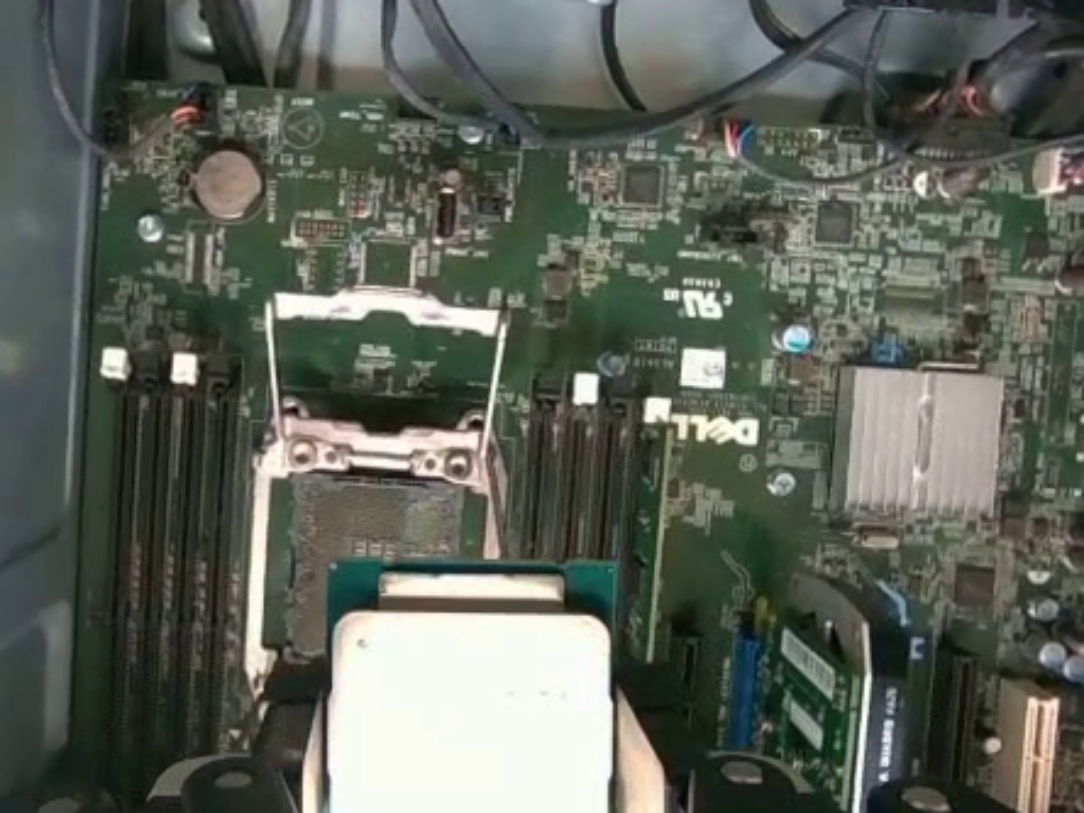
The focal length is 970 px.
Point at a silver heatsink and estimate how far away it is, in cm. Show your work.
Location: (916, 428)
Edges: (838, 438), (999, 447)
Size in the image = √((999 - 838)² + (447 - 438)²) = 161 px
True size ≈ 4.7 cm
Distance = focal length · true size / size in the image = 970 · 4.7 / 161 = 28.3 cm
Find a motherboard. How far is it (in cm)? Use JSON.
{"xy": [384, 333], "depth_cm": 29.4}
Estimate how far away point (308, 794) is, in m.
0.117
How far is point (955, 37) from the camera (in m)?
0.295
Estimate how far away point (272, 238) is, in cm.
29.3
